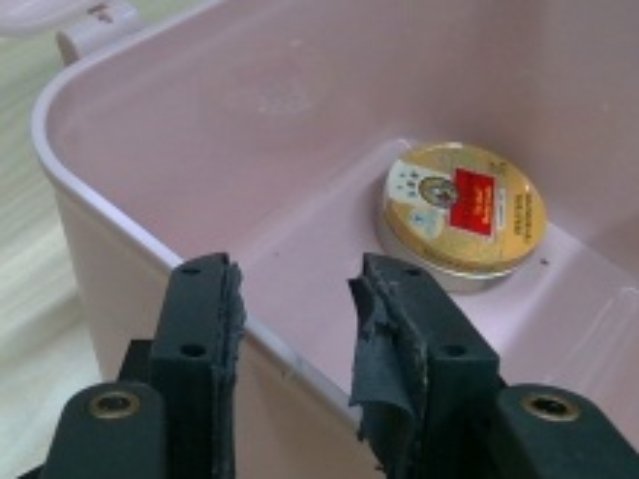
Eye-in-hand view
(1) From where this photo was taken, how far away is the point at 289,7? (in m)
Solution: 0.199m
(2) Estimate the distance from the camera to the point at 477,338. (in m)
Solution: 0.084m
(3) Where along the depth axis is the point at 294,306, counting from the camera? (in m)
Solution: 0.260m
